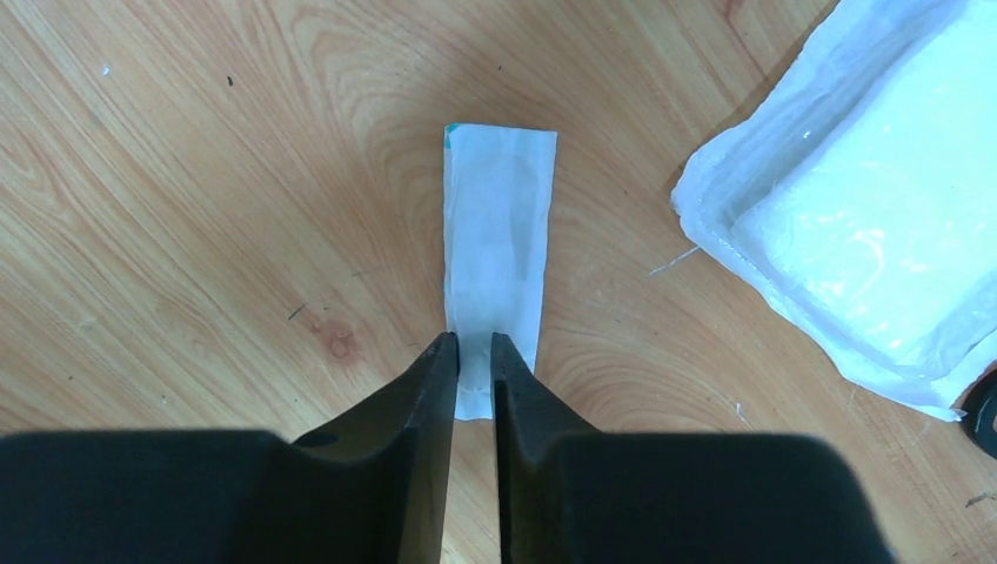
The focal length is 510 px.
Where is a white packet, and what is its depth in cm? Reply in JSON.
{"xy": [836, 196], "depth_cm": 12.3}
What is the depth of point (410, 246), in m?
0.144
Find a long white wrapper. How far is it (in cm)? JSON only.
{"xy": [496, 158], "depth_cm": 13.3}
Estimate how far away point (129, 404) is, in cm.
15.9
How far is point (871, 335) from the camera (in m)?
0.133
